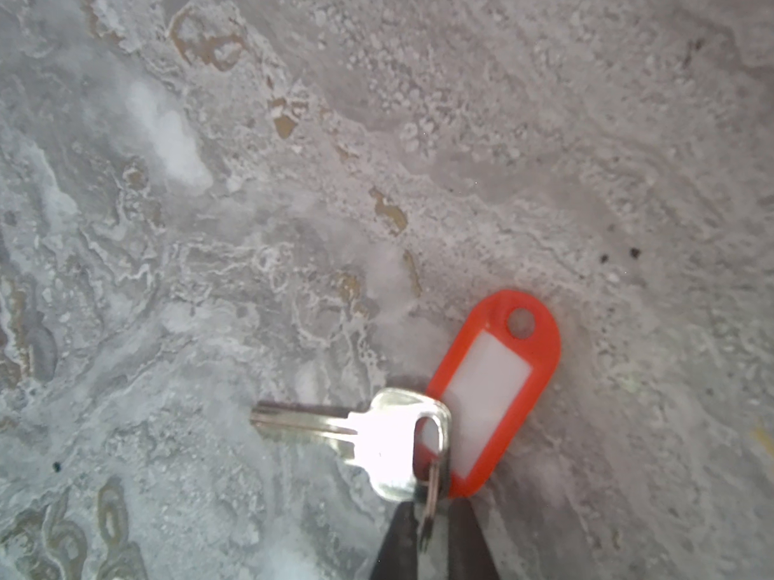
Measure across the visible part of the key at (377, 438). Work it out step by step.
Actual size ≈ 5.0 cm
Opposite edges: (259, 403), (446, 459)
Size in the image = sqrt((446 - 259)^2 + (459 - 403)^2) = 195 px
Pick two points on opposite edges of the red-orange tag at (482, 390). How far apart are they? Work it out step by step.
Actual size ≈ 3.8 cm
Opposite edges: (450, 446), (537, 299)
Size in the image = sqrt((537 - 450)^2 + (446 - 299)^2) = 171 px
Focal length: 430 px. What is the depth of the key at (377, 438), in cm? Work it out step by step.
Depth = focal length * actual size / size in the image = 430 * 5.0 / 195 = 11.0 cm
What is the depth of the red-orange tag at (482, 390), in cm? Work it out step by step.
Depth = focal length * actual size / size in the image = 430 * 3.8 / 171 = 9.6 cm
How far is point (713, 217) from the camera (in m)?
0.088
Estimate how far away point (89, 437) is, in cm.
12.3
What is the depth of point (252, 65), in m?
0.106
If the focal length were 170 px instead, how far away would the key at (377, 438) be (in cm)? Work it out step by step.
Depth = focal length * actual size / size in the image = 170 * 5.0 / 195 = 4.4 cm
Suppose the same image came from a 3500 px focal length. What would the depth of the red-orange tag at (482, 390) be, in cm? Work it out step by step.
Depth = focal length * actual size / size in the image = 3500 * 3.8 / 171 = 77.8 cm
